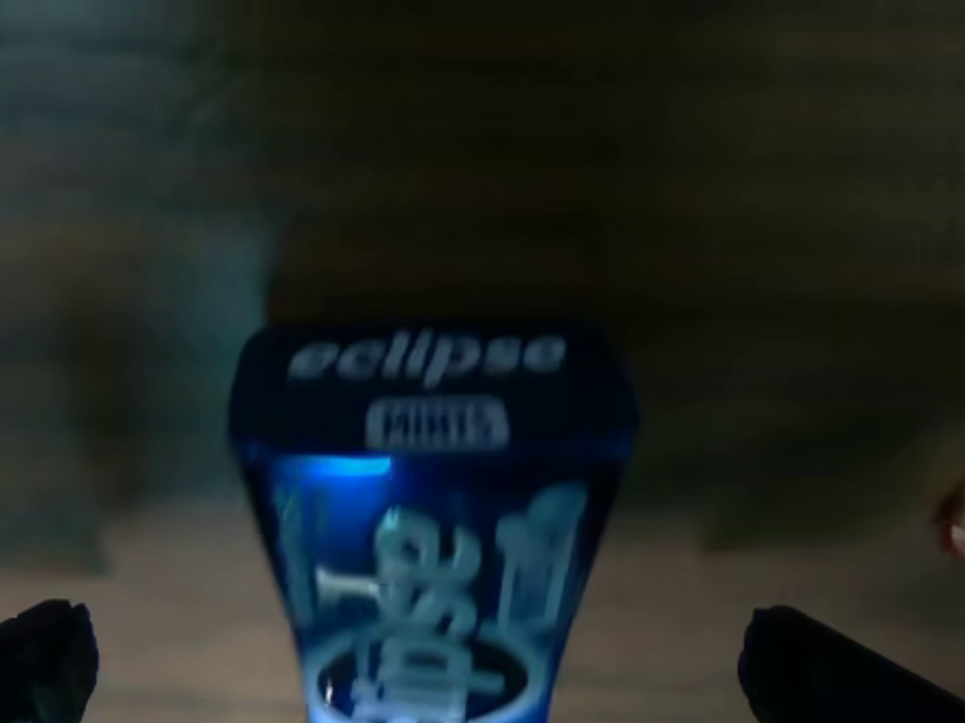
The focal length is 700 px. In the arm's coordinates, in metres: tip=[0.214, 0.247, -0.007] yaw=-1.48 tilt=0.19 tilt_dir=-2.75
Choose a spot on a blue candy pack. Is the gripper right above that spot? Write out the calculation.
Blue candy pack: at (432, 438)
Spot straight below the gripper: (427, 608)
Offset right in the image ≈ 0.000 m
Offset up in the image ≈ 0.039 m
Image right, in the arm's axes = (cos(yaw), sin(yaw)) = (cos(-1.48), sin(-1.48)) = (0.091, -0.996)
Image up, in the arm's axes = (-sin(yaw), cos(yaw)) = (0.996, 0.091)
Move = offset right × image right + offset up × image up = 0.000 × (0.091, -0.996) + 0.039 × (0.996, 0.091) = (0.039, 0.004) m
Target = tip + move = (0.214, 0.247) + (0.039, 0.004) = (0.253, 0.251) m
Distance to move = √(0.039² + 0.004²) = 0.039 m
Lined up (within 0.02 m)? 0.039 ≥ 0.02, so no
